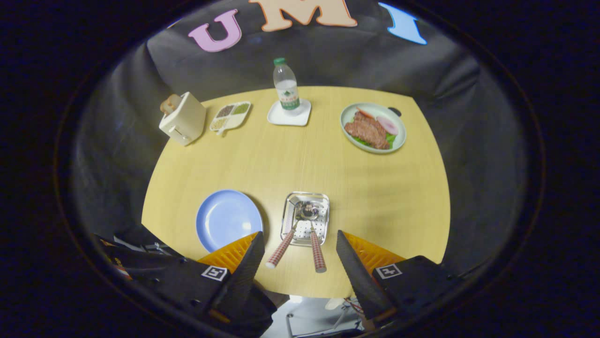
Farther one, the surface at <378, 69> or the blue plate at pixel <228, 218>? It's the surface at <378, 69>.
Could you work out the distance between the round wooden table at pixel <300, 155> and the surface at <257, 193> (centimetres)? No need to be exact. Estimated: 16 cm.
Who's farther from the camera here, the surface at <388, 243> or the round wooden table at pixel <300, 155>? That's the round wooden table at pixel <300, 155>.
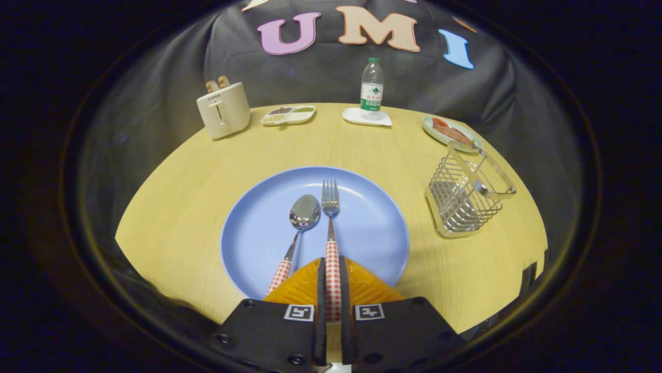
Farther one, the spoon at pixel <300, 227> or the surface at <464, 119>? It's the surface at <464, 119>.
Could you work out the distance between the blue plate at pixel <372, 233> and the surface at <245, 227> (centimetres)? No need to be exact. Estimated: 16 cm.
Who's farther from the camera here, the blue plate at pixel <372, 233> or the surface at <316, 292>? That's the blue plate at pixel <372, 233>.
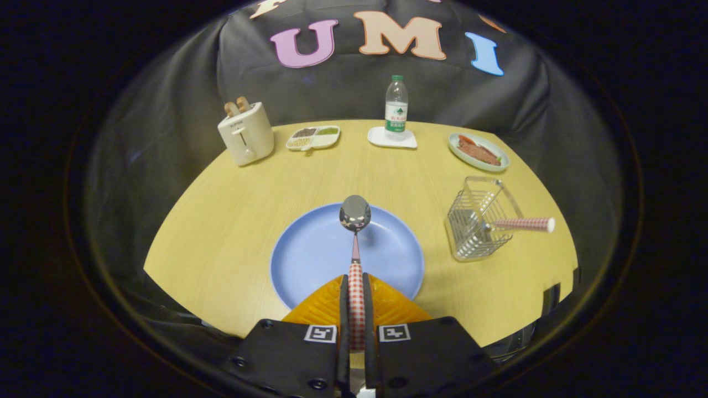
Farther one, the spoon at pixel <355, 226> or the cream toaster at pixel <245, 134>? It's the cream toaster.
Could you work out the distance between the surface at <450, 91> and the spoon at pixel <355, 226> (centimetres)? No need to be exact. Estimated: 75 cm.
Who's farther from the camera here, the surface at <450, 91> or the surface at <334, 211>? That's the surface at <450, 91>.
